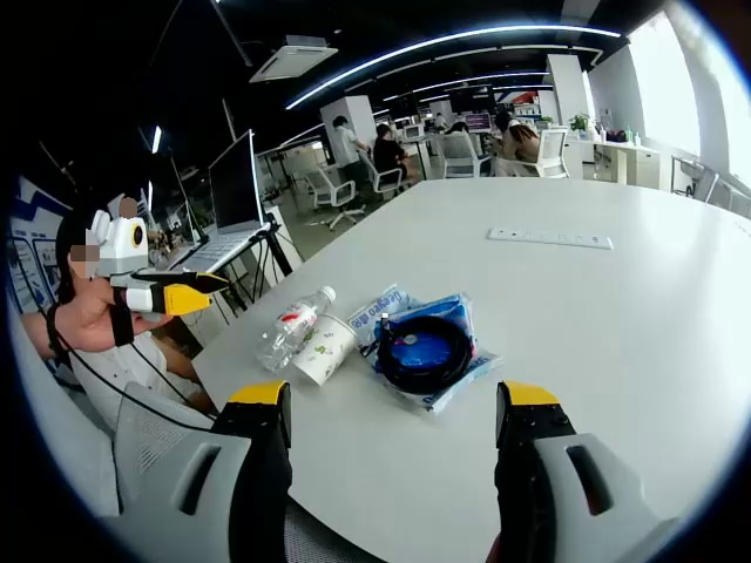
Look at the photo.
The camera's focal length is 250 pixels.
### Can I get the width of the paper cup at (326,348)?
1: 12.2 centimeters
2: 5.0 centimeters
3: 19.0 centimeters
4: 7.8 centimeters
2

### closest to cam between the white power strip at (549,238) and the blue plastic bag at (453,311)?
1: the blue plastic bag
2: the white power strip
1

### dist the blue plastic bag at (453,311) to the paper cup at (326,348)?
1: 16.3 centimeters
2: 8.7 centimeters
1

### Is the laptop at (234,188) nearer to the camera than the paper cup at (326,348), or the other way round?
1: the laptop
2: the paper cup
2

